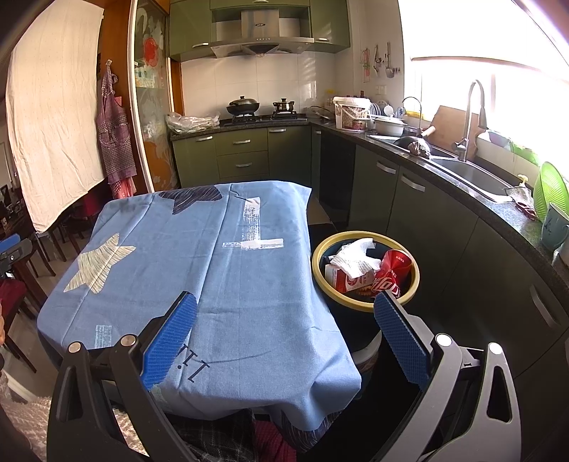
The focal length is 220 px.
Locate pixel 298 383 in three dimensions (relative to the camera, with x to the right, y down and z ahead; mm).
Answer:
(17, 166, 203)

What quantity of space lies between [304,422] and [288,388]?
7.3cm

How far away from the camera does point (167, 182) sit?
164.4 centimetres

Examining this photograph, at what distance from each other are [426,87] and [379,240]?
4.682 ft

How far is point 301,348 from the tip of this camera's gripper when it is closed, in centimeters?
15.3

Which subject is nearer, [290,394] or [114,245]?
[290,394]

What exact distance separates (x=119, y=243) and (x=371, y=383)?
1018mm

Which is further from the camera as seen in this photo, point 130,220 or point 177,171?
point 177,171

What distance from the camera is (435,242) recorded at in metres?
0.59

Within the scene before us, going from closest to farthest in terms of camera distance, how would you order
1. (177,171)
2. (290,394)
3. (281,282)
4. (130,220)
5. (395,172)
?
(290,394), (281,282), (130,220), (395,172), (177,171)

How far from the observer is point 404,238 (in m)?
0.77

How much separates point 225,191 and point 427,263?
0.70 m

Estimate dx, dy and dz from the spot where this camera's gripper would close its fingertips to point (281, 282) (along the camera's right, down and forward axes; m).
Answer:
(-0.002, 0.038, 0.206)

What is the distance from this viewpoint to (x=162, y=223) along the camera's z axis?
50.5 centimetres

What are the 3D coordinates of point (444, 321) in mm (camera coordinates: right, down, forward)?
(534, 286, 534)

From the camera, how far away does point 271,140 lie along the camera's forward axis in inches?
71.27

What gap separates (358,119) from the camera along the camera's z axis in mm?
1143

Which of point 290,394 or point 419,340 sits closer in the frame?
point 419,340

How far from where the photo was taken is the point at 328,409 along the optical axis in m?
0.23

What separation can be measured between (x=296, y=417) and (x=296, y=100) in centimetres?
253.2

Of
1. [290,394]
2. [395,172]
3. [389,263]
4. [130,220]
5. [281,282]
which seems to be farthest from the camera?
[395,172]

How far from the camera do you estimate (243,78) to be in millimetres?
1863

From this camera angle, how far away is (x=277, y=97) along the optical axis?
2.03m

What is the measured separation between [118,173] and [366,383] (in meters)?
1.79

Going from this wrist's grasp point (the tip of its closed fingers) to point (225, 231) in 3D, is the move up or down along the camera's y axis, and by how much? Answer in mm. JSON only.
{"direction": "up", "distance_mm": 44}

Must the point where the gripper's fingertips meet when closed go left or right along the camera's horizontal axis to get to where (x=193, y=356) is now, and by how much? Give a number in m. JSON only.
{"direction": "left", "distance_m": 0.113}

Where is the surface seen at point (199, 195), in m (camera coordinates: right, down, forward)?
(-0.242, -0.115, 0.599)
